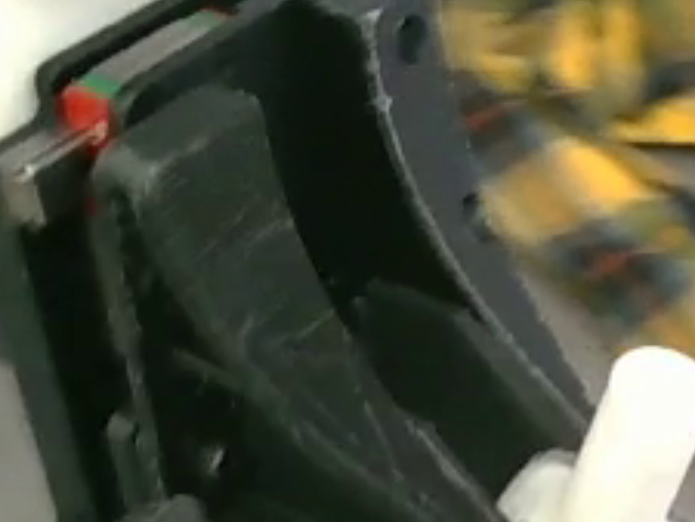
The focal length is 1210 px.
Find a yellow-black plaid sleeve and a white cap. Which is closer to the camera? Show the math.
Yellow-black plaid sleeve: at (610, 26), depth ~ 72.7 cm
White cap: at (659, 403), depth ~ 17.1 cm
Depths: 17.1 < 72.7
Closer: white cap
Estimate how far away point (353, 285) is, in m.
0.21
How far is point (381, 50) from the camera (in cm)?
18.2
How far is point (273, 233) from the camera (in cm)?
16.4
